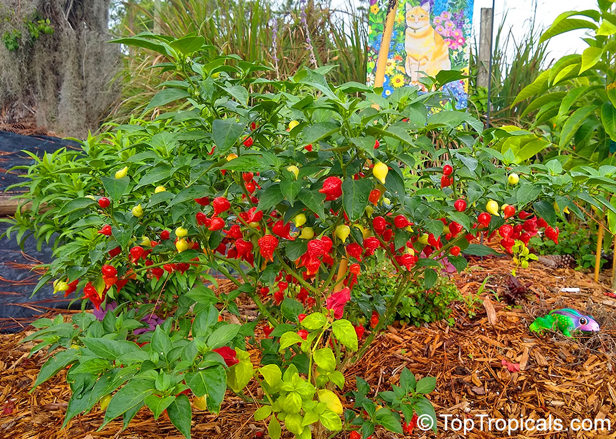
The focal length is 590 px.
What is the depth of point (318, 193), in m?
0.69
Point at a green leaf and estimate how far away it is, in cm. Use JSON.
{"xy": [566, 28], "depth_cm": 129.8}
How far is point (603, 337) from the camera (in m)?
1.14
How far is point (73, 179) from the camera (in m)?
0.98
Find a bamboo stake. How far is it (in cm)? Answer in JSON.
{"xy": [599, 251], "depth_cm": 136.3}
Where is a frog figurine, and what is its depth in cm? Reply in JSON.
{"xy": [565, 322], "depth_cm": 115.6}
